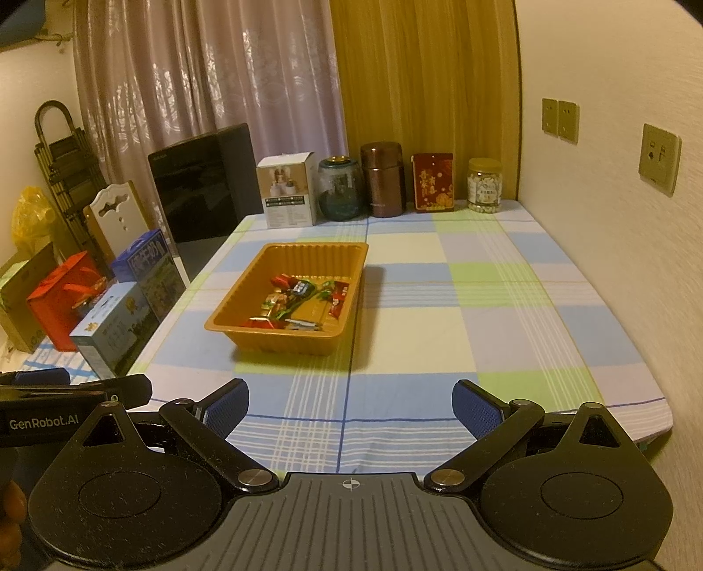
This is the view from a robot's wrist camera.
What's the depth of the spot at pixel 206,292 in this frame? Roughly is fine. 65 cm
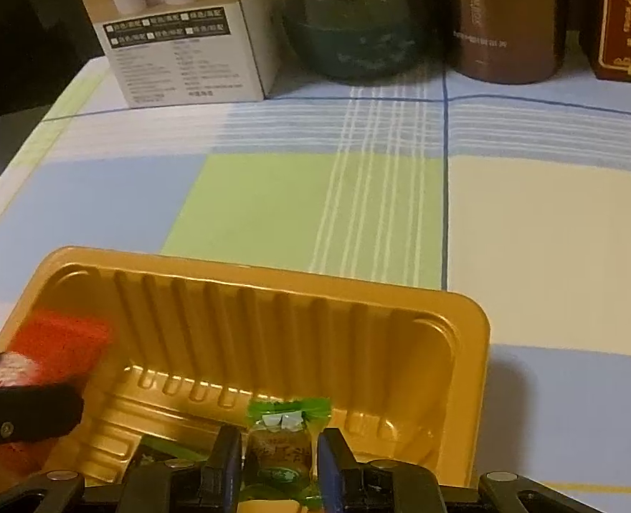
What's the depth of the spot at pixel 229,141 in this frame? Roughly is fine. 40 cm
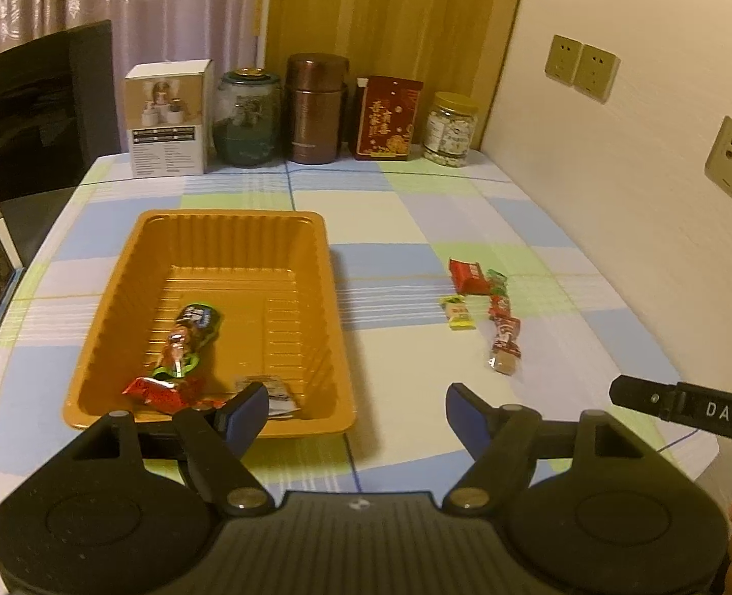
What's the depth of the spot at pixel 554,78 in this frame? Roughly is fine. 56 cm
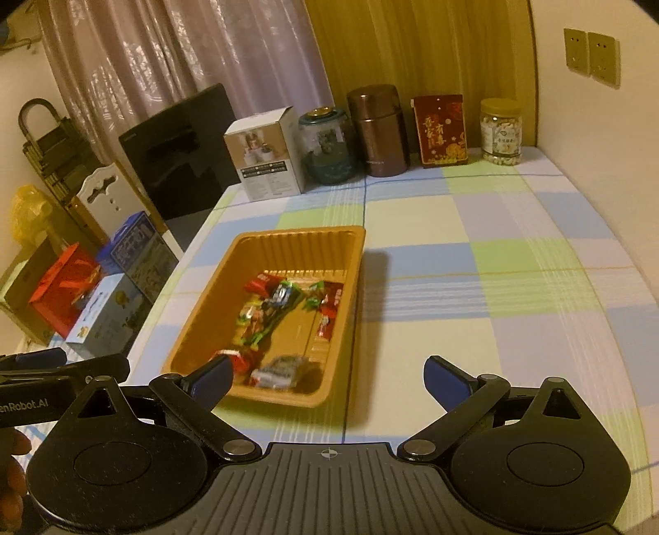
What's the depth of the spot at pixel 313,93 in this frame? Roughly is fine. 129 cm
